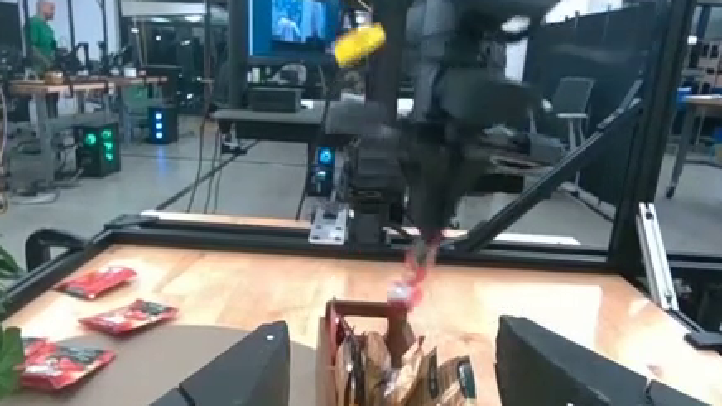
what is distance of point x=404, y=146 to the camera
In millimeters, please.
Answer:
395 mm
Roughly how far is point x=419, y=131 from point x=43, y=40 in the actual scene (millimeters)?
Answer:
4811 mm
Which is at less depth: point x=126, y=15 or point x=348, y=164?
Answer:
Point x=348, y=164
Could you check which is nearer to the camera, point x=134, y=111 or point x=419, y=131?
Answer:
Point x=419, y=131
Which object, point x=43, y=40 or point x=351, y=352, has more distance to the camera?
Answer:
Point x=43, y=40
